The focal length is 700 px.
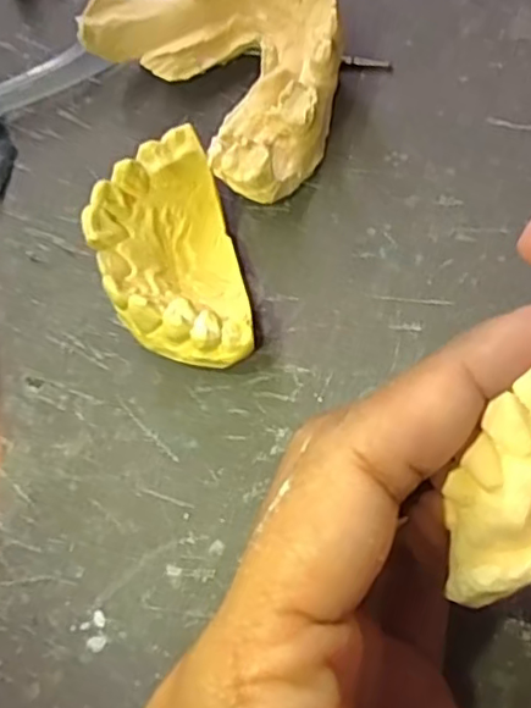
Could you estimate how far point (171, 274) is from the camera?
0.588ft

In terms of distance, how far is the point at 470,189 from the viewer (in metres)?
0.187

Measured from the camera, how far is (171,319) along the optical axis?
0.529 feet

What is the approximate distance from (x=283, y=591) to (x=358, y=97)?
153 mm

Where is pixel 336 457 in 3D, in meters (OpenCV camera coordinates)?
(0.010, 0.015, 0.099)

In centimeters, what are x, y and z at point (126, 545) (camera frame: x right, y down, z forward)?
(-3.1, 4.4, 16.5)

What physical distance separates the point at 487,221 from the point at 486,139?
26mm

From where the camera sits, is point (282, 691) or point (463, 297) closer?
point (282, 691)

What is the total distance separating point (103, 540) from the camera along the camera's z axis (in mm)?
166

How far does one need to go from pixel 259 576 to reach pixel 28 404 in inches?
4.08

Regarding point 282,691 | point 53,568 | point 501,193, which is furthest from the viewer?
point 501,193

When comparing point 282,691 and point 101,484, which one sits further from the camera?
point 101,484

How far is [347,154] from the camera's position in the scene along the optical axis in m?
0.196

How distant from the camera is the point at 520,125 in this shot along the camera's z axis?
0.631 feet

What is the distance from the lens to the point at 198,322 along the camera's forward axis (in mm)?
162

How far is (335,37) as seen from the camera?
18.4 centimetres

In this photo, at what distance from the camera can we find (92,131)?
0.208 meters

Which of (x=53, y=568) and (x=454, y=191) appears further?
(x=454, y=191)

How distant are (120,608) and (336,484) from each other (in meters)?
0.085

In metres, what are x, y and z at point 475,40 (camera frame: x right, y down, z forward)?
(0.062, -0.091, 0.204)

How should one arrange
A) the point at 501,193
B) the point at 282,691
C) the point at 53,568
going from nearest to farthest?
1. the point at 282,691
2. the point at 53,568
3. the point at 501,193

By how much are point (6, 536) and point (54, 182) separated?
9.5 centimetres

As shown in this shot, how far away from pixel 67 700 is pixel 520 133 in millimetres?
181
